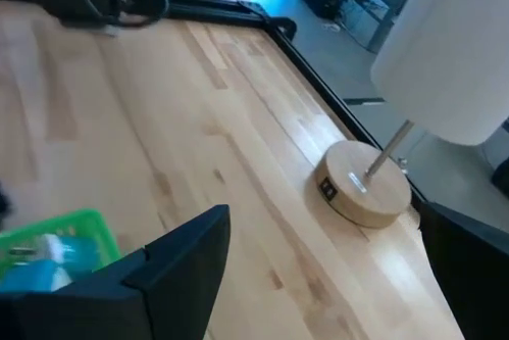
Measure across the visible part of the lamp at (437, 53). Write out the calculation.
True span ≈ 14.4 cm
Opposite edges: (399, 17), (504, 118)
Apparent span = √((504 - 399)² + (118 - 17)²) = 146 px
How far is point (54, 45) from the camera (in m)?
0.443
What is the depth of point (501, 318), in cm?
7.2
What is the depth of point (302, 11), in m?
3.458
